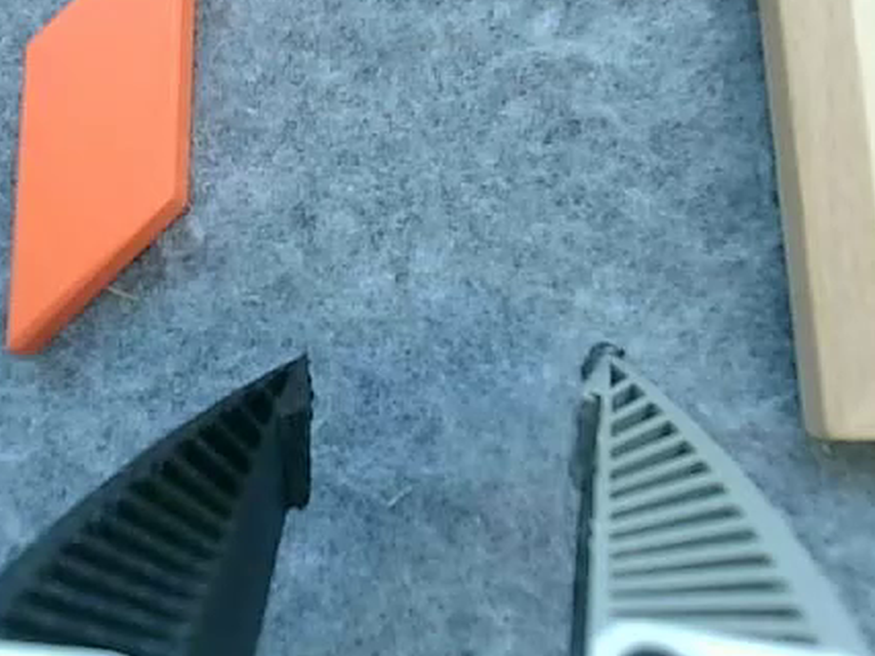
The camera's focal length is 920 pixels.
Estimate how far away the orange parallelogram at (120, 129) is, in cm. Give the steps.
Real size ≈ 2.7 cm
Edges: (19, 124), (191, 133)
Size in the image = √((191 - 19)² + (133 - 124)²) = 172 px
Distance from the camera = focal length · real size / size in the image = 920 · 2.7 / 172 = 14.4 cm
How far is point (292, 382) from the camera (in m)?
0.122
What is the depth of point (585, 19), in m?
0.142
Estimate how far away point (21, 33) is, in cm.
15.3
